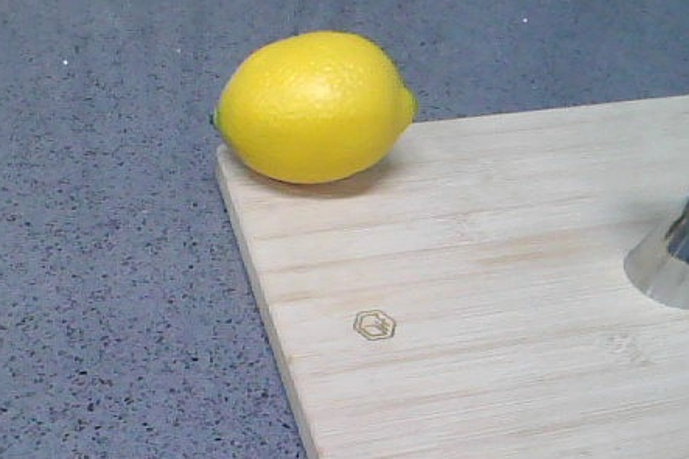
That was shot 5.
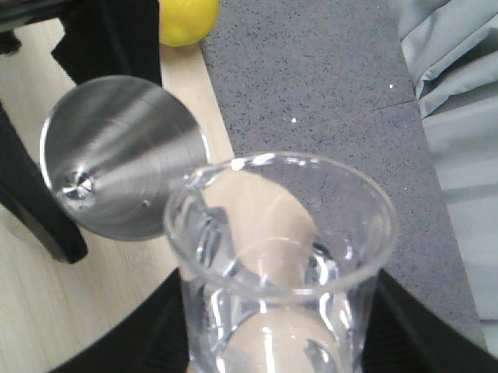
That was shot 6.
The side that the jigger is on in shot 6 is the left.
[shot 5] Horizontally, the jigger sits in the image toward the right.
